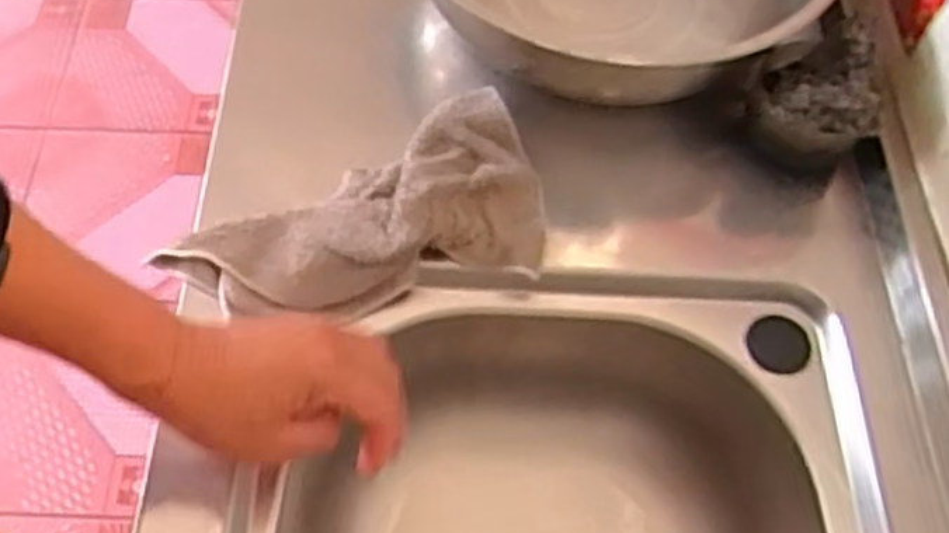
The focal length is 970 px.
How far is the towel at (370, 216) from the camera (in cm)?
61.4
